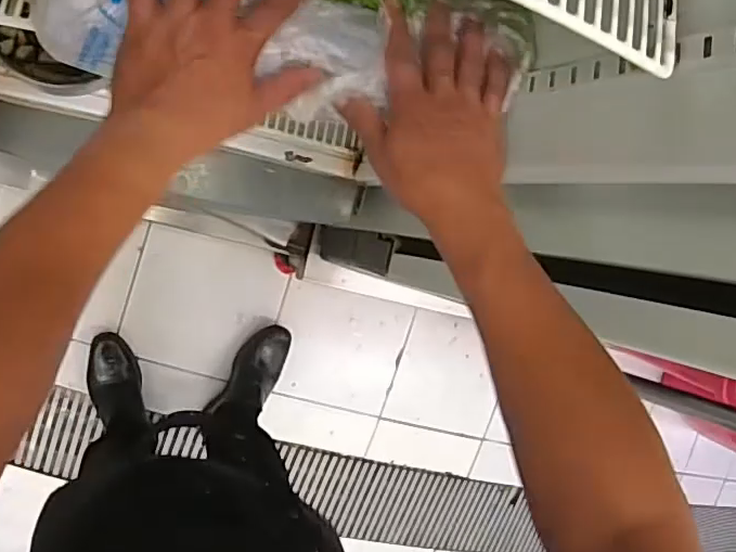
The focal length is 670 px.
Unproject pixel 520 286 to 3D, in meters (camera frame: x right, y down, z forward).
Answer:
(0.094, 0.007, 0.401)

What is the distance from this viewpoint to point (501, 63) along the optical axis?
19.39 inches

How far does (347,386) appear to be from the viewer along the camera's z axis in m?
1.454

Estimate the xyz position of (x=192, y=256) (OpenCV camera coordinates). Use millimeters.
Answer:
(-345, -39, 1280)

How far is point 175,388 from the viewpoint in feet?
4.189

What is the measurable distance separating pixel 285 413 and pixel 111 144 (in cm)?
108.8

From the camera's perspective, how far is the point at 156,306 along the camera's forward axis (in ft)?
4.124

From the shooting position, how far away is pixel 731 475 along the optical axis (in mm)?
2203

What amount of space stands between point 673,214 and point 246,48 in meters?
0.324

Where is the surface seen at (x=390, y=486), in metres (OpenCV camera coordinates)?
(0.071, 0.507, 1.568)

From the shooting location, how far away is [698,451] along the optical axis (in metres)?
2.101

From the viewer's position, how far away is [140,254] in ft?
4.080

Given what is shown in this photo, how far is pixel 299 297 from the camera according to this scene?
139.2 centimetres

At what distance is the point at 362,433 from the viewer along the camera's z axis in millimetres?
1494
